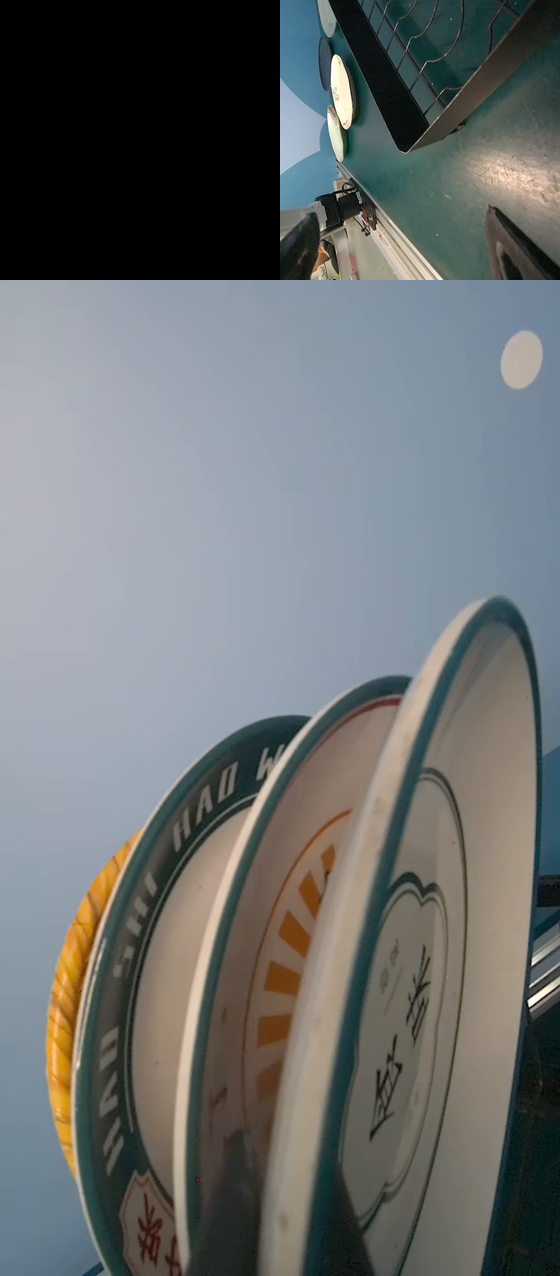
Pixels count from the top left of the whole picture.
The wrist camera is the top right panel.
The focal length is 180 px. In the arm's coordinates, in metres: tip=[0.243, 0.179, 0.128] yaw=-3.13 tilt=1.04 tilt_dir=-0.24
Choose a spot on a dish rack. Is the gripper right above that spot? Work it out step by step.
Dish rack: at (383, 73)
Where the gripper would land: (516, 158)
Offset right in the image ≈ -0.147 m
Offset up in the image ≈ 0.063 m
Image right, in the arm's axes = (cos(yaw), sin(yaw)) = (cos(-3.13), sin(-3.13)) = (-1.000, -0.012)
Image up, in the arm's axes = (-sin(yaw), cos(yaw)) = (0.012, -1.000)
Move = offset right × image right + offset up × image up = -0.147 × (-1.000, -0.012) + 0.063 × (0.012, -1.000) = (0.148, -0.061) m
New position = tip + move = (0.243, 0.179) + (0.148, -0.061) = (0.391, 0.118) m
Distance to move = √(0.148² + (-0.061)²) = 0.160 m
Lined up (within 0.02 m)? 0.160 ≥ 0.02, so no
